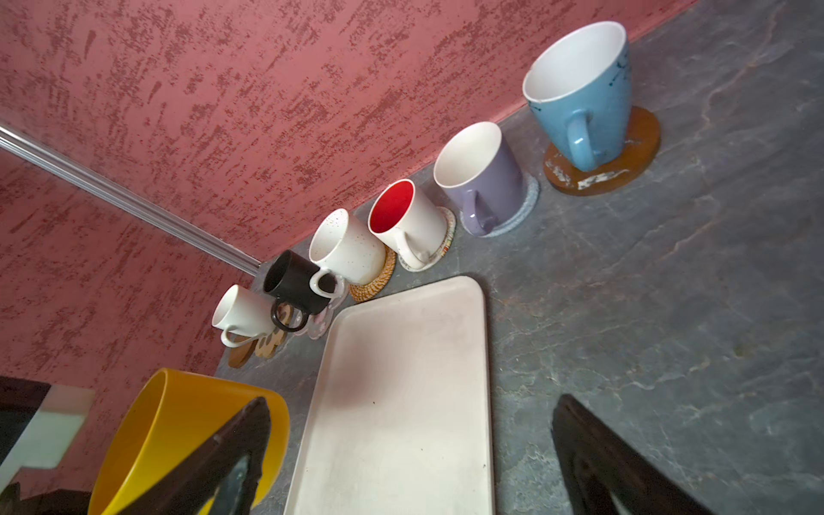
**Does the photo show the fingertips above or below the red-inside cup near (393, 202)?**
below

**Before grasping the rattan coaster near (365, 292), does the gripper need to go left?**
yes

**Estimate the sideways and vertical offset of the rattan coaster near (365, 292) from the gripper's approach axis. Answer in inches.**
3 in left / 7 in down

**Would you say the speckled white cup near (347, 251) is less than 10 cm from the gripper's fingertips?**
no

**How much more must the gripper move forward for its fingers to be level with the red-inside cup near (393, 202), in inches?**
about 14 in

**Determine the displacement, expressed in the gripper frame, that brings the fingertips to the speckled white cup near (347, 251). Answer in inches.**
3 in left / 4 in down / 12 in forward

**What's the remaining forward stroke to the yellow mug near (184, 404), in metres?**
about 0.06 m

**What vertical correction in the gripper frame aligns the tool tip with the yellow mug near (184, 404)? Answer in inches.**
3 in down

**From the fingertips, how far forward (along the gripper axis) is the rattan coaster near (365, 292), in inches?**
about 13 in

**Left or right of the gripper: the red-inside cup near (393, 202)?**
left

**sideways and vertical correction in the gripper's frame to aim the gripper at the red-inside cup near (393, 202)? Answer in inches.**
1 in left / 2 in down

